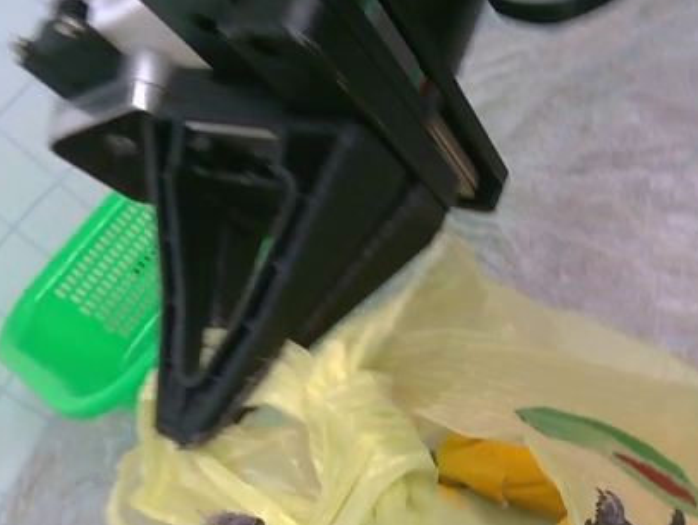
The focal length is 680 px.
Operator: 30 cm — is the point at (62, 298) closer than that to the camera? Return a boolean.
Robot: False
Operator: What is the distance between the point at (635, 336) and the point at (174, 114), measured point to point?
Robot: 24.7 cm.
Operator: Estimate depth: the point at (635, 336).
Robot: 31.8 cm.
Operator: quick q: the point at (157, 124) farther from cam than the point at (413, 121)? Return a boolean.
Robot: True
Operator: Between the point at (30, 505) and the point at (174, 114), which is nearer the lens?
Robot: The point at (174, 114).
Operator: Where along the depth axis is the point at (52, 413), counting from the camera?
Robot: 68.1 cm.
